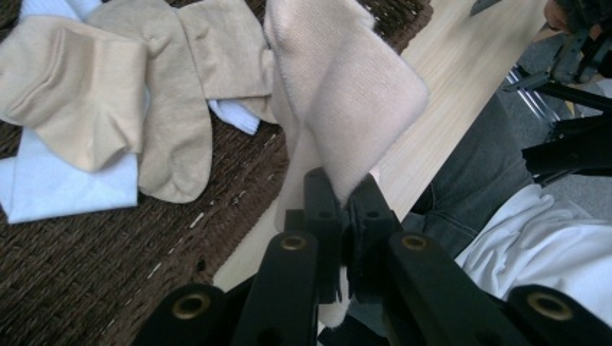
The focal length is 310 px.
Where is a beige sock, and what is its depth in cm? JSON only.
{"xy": [71, 65], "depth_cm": 21.1}
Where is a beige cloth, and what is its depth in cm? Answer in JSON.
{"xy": [350, 91], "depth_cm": 9.6}
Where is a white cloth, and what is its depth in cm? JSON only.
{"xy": [543, 245], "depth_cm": 38.8}
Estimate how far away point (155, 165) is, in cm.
25.4
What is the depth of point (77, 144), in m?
0.23
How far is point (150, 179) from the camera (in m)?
0.25
